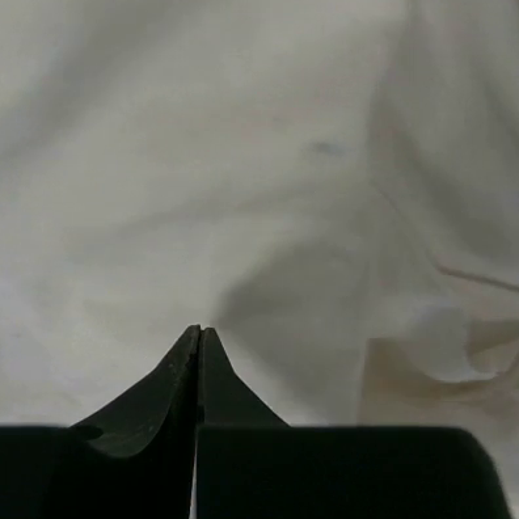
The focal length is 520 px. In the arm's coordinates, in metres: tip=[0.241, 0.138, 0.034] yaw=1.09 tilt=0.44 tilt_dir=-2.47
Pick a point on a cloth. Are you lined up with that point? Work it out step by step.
Cloth: at (333, 163)
Spot straight below the gripper: (221, 305)
Error right in the image ≈ 0.026 m
Error up in the image ≈ 0.053 m
Image right, in the arm's axes = (cos(yaw), sin(yaw)) = (cos(1.09), sin(1.09)) = (0.462, 0.887)
Image up, in the arm's axes = (-sin(yaw), cos(yaw)) = (-0.887, 0.462)
Move = error right × image right + error up × image up = 0.026 × (0.462, 0.887) + 0.053 × (-0.887, 0.462) = (-0.035, 0.048) m
Target = tip + move = (0.241, 0.138) + (-0.035, 0.048) = (0.206, 0.186) m
Distance to move = √((-0.035)² + 0.048²) = 0.059 m
Lined up (within 0.02 m)? 0.059 ≥ 0.02, so no
